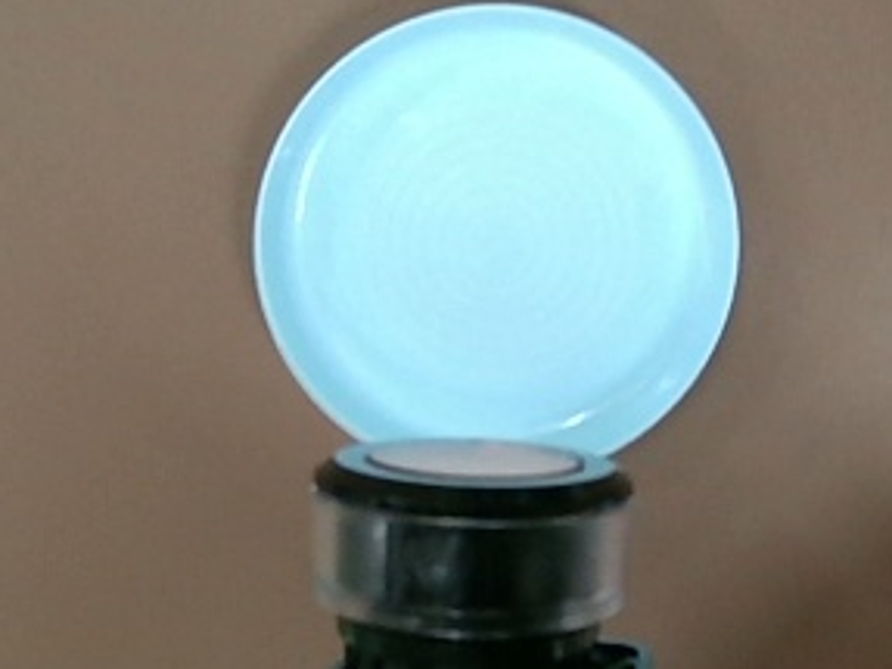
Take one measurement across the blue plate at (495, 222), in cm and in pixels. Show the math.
Actual size: about 18.8 cm
Opposite edges: (255, 209), (742, 242)
Size in pixels = sqrt((742 - 255)^2 + (242 - 209)^2) = 488 px
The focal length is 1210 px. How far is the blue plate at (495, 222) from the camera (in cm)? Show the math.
Depth = focal length * actual size / size in pixels = 1210 * 18.8 / 488 = 46.6 cm
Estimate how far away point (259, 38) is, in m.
0.46
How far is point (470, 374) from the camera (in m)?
0.49
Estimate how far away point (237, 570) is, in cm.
51.8
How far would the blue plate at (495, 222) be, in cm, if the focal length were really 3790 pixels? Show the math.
Depth = focal length * actual size / size in pixels = 3790 * 18.8 / 488 = 146.0 cm
